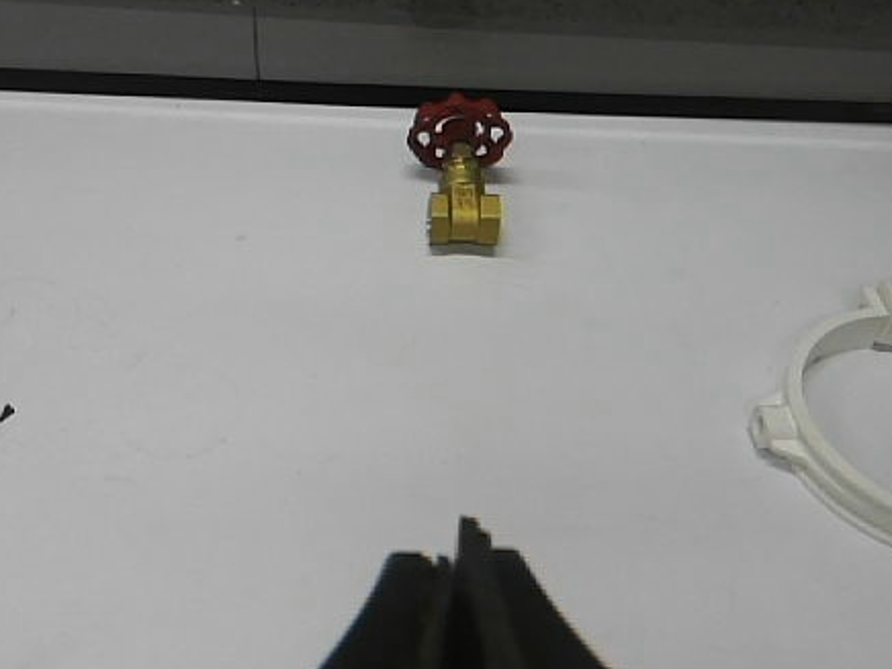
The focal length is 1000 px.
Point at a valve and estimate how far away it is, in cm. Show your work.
Location: (459, 136)
Edge pixels: (459, 93), (459, 240)
Span in the image = 240 - 93 = 147 px
Real span ≈ 7.4 cm
Depth = focal length * real span / span in the image = 1000 * 7.4 / 147 = 50.3 cm
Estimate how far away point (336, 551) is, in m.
0.367
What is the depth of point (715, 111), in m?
0.584
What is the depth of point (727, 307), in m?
0.473
